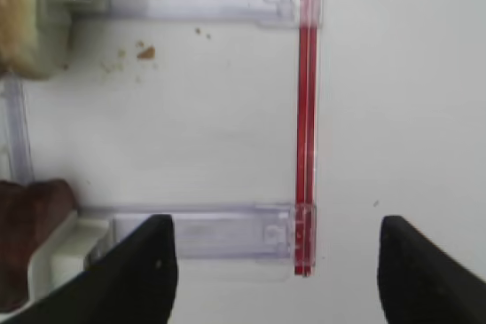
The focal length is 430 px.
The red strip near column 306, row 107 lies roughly 14.1 cm from the fingertips.
